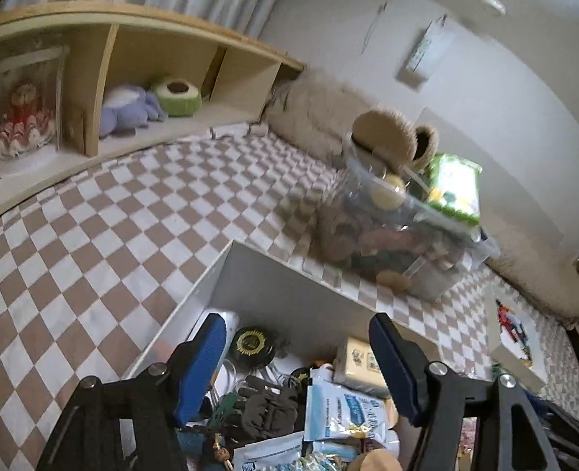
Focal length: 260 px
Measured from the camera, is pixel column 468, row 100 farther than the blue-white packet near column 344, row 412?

Yes.

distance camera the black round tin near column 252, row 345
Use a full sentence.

From the lens, the black round tin near column 252, row 345 is about 0.249 m away.

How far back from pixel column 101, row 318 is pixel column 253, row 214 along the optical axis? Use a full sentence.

Along the depth axis, pixel column 253, row 214 lies beyond pixel column 101, row 318 by 0.285 m.

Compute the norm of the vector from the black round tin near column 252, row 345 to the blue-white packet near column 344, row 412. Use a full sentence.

The black round tin near column 252, row 345 and the blue-white packet near column 344, row 412 sit about 0.116 m from each other.

